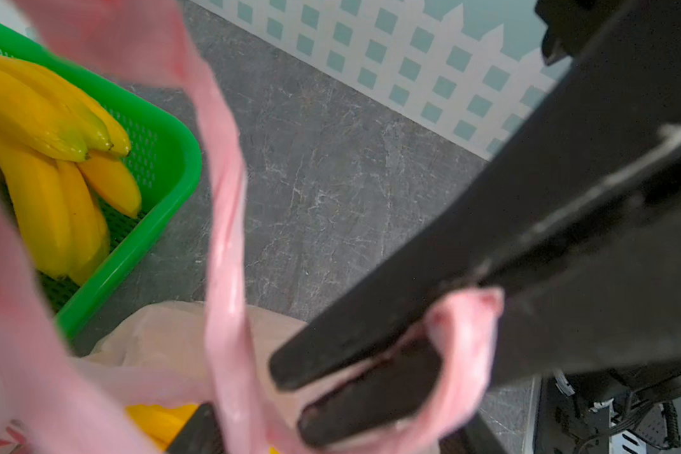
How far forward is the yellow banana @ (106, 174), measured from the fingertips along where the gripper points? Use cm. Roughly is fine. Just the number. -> 30
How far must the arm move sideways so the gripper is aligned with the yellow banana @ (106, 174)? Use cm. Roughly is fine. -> left by 21
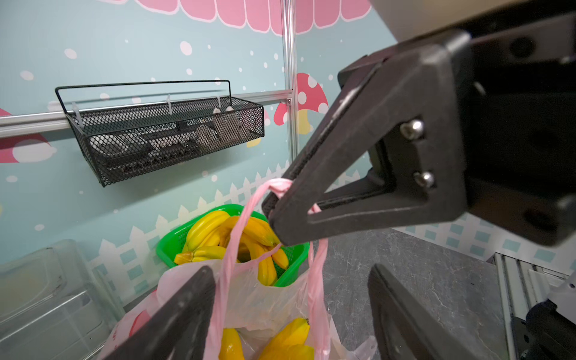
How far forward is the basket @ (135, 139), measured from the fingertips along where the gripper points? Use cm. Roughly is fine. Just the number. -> 27
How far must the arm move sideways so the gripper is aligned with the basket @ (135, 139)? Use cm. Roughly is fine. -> left by 26
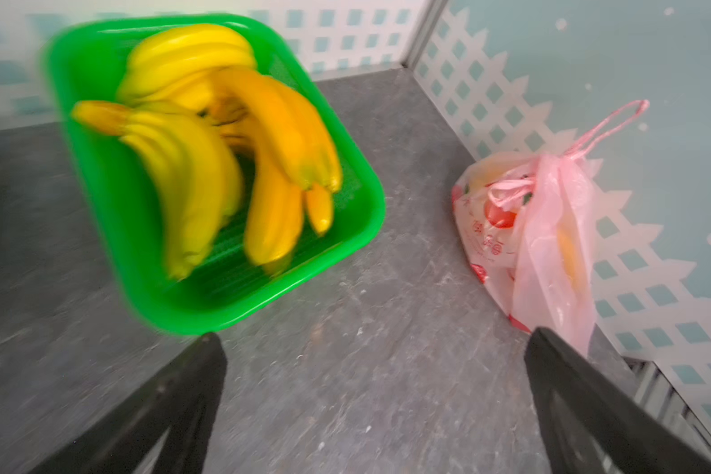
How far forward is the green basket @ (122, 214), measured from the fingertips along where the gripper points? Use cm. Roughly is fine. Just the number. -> 18
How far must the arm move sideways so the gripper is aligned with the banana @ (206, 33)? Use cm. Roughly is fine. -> left by 21
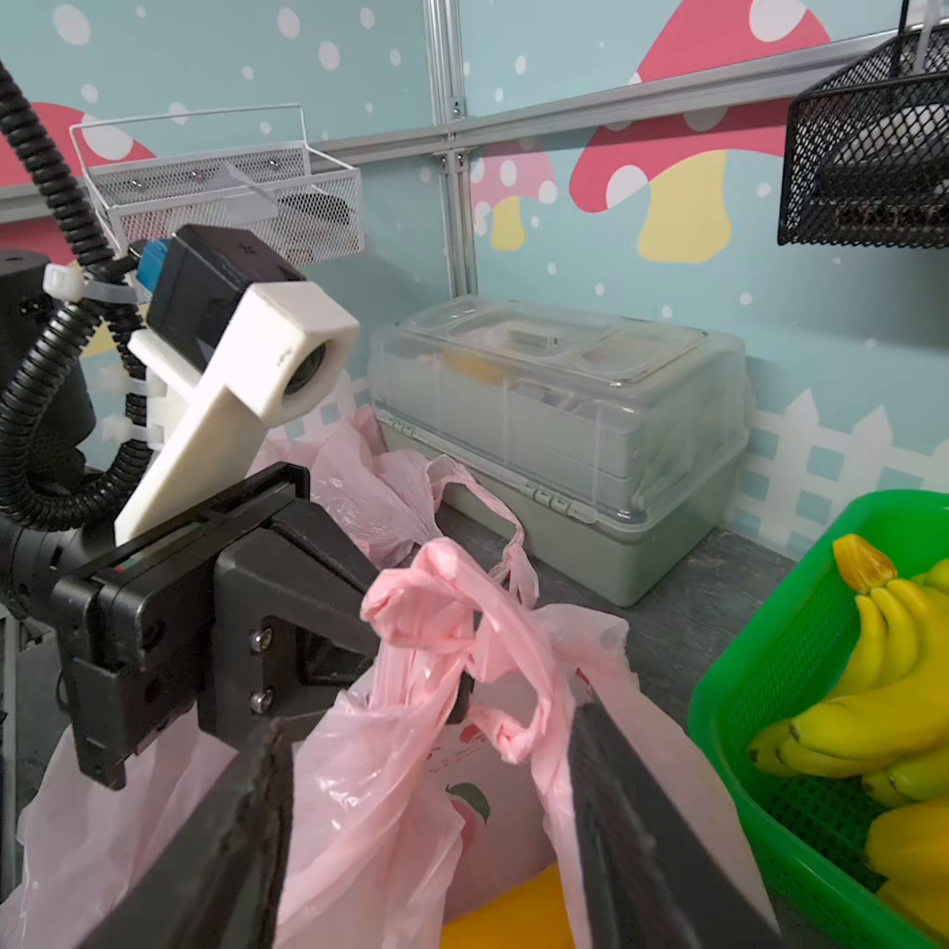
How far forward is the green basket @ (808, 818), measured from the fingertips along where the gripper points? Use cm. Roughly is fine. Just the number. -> 16
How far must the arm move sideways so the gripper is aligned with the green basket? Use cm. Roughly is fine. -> right by 26
